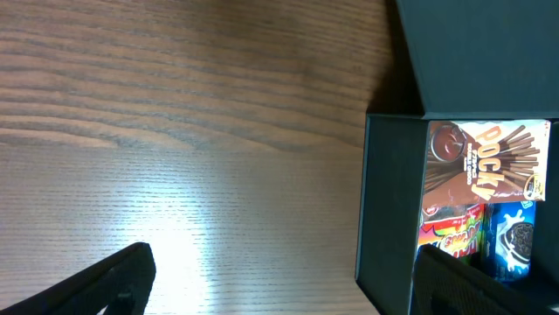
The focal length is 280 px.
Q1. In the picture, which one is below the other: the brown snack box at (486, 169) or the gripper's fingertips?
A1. The gripper's fingertips

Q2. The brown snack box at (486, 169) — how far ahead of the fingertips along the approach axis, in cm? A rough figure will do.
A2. 14 centimetres

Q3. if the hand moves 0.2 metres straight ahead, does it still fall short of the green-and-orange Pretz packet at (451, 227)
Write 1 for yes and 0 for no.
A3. 0

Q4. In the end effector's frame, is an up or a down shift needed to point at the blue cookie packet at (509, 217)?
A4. Down

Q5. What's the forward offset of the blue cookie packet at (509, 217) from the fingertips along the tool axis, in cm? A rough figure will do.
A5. 16 centimetres

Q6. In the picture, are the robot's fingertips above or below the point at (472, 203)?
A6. Below

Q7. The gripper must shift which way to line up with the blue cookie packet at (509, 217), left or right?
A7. Right

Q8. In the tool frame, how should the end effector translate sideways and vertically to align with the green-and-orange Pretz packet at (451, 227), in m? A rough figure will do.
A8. Right: 0.16 metres; down: 0.11 metres

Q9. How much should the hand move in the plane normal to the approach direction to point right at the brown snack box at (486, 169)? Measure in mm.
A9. Right: 176 millimetres; down: 43 millimetres

